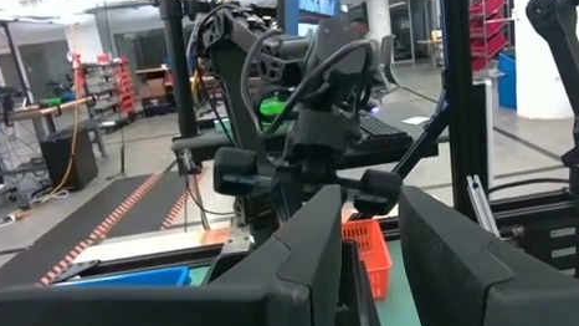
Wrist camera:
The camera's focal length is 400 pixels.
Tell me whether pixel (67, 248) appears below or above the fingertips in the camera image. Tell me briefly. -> Pixel (67, 248) appears below the fingertips in the camera image.
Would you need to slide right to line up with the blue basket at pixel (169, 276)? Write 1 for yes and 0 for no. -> 0
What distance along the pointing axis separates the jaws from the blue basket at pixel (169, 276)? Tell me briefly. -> Close to 15.8cm.
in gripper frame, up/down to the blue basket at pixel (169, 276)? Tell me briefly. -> Just 15.8cm down.
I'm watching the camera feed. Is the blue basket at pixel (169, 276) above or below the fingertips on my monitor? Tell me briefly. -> The blue basket at pixel (169, 276) appears below the fingertips in the image.
